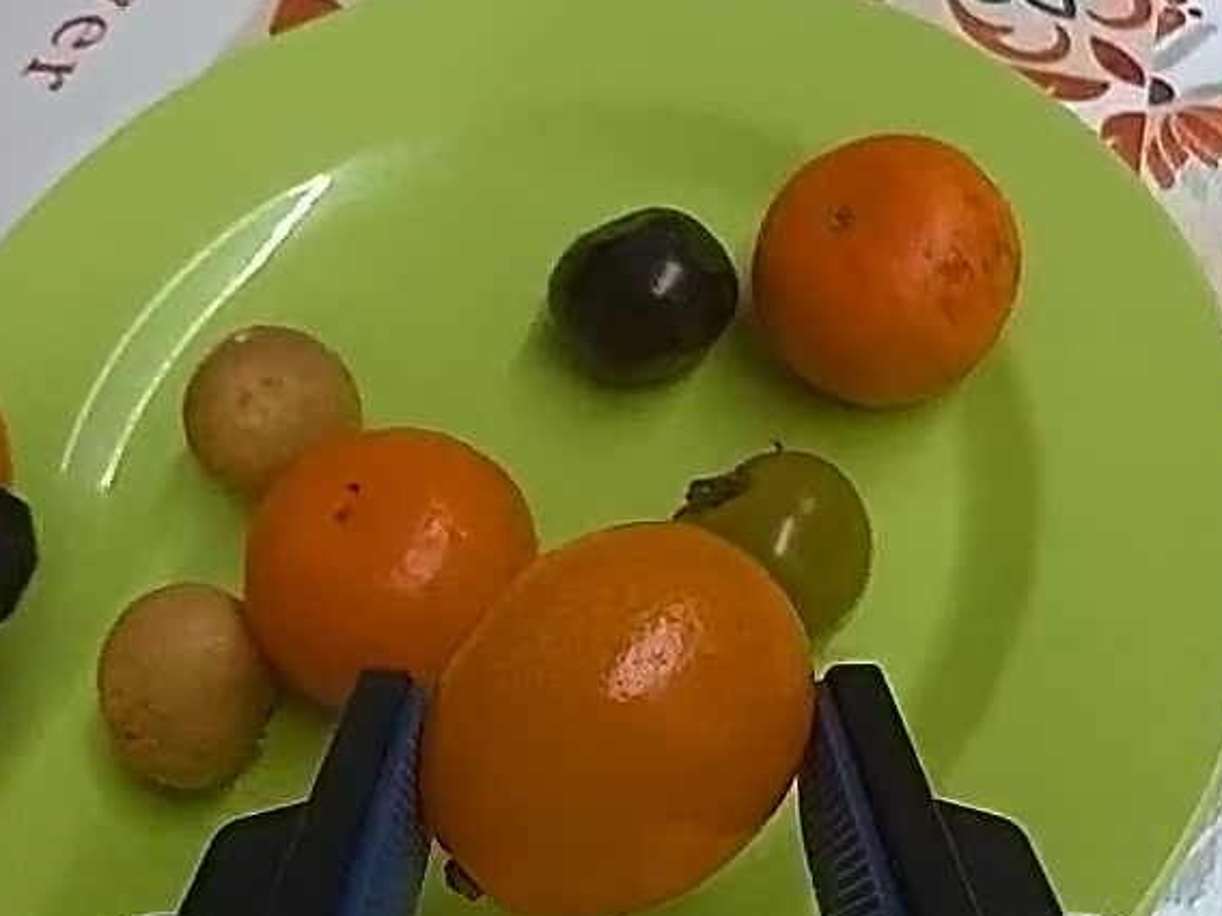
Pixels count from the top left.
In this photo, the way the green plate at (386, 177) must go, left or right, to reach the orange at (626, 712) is right.
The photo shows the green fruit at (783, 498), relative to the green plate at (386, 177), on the right.
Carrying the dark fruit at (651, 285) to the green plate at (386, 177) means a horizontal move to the left in the frame.
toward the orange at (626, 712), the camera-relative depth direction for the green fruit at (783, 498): closer
